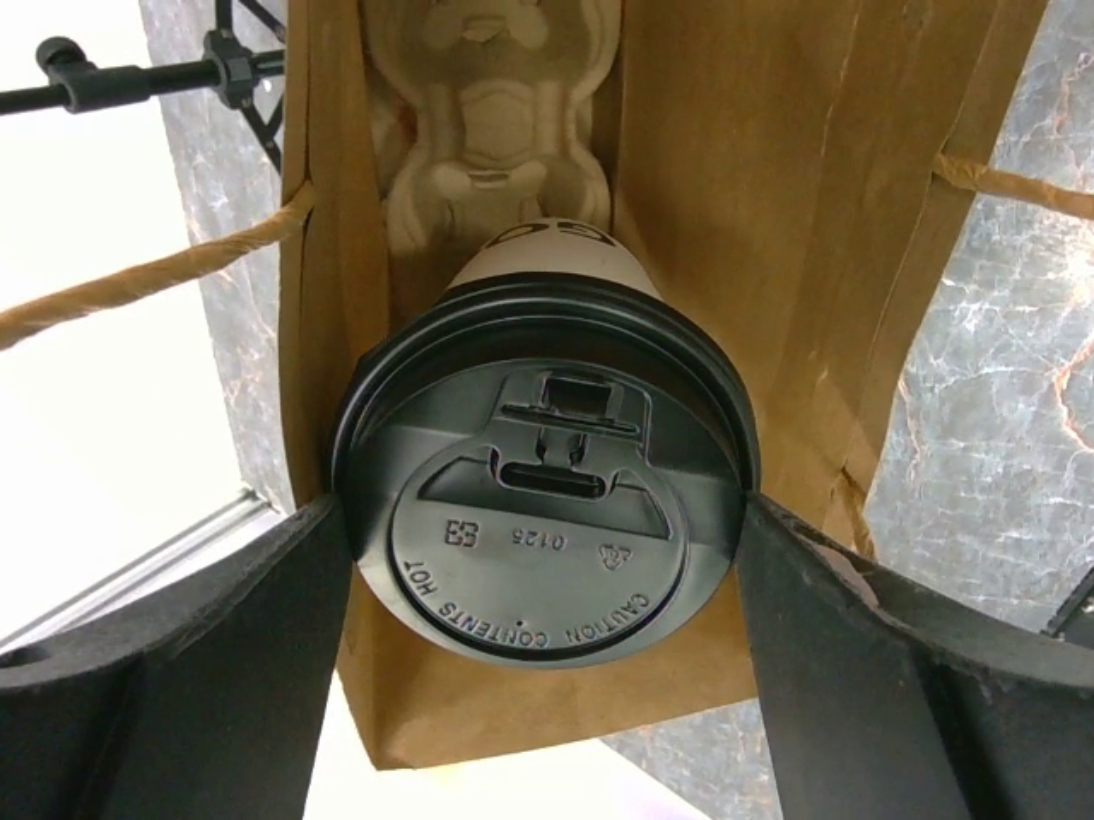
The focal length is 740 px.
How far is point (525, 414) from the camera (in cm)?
12.8
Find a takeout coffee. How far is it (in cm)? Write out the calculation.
Location: (544, 479)
Opposite edges: (392, 612), (697, 329)
Size in pixels = √((697 - 392)² + (612 - 329)²) = 416 px
True size ≈ 8.4 cm
Distance = focal length · true size / size in pixels = 740 · 8.4 / 416 = 14.9 cm
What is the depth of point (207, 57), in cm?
41.6
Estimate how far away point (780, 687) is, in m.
0.114
